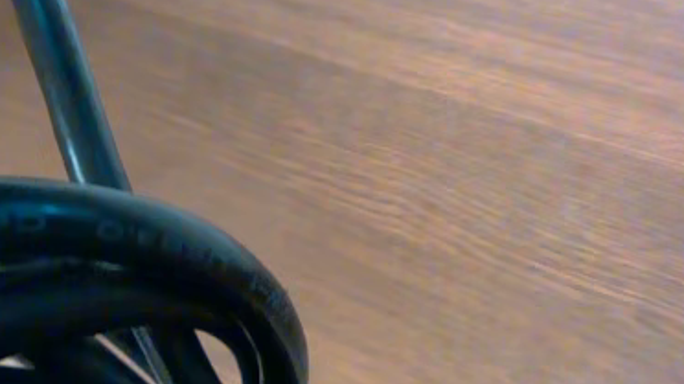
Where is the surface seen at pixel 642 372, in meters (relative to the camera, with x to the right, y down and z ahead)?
(0.168, 0.103, 0.356)

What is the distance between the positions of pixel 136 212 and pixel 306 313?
325 millimetres

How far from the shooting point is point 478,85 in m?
0.434

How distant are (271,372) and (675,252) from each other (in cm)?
35.9

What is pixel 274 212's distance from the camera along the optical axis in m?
0.414

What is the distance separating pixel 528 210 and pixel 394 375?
5.34 inches

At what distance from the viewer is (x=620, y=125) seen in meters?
0.413

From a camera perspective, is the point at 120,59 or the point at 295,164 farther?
the point at 120,59

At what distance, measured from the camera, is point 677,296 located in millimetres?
370

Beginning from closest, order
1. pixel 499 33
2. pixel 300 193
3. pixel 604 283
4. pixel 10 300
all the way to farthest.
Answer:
pixel 10 300 < pixel 604 283 < pixel 300 193 < pixel 499 33

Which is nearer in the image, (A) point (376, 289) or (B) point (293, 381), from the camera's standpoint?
(B) point (293, 381)

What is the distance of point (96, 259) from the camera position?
68 mm

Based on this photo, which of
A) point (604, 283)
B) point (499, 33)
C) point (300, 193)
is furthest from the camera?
point (499, 33)

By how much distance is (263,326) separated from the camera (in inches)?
3.29

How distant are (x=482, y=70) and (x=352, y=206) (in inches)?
5.30

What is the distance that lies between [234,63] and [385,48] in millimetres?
115

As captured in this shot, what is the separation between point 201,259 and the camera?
0.244 feet

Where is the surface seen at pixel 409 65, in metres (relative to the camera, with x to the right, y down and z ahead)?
(0.046, -0.091, 0.447)

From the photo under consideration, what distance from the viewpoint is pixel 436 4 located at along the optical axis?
464 millimetres

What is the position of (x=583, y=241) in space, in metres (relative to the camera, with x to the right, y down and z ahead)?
(0.147, 0.031, 0.387)

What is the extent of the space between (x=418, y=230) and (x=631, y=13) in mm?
214

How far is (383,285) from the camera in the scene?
0.387m

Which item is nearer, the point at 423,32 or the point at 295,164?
the point at 295,164
